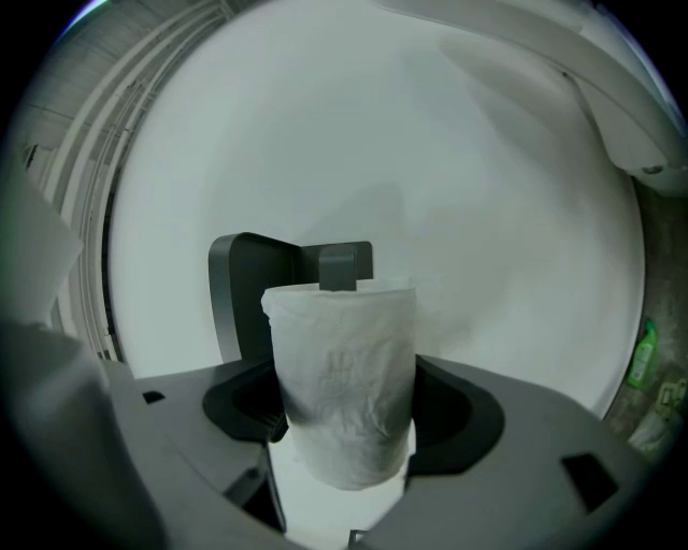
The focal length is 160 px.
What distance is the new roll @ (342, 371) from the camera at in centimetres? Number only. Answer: 5.8
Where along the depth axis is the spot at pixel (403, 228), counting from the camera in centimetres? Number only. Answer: 16.0
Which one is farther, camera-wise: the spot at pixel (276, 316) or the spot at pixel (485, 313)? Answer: spot at pixel (485, 313)
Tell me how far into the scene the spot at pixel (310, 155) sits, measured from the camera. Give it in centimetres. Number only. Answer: 17.0
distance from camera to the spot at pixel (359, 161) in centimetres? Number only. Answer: 16.2
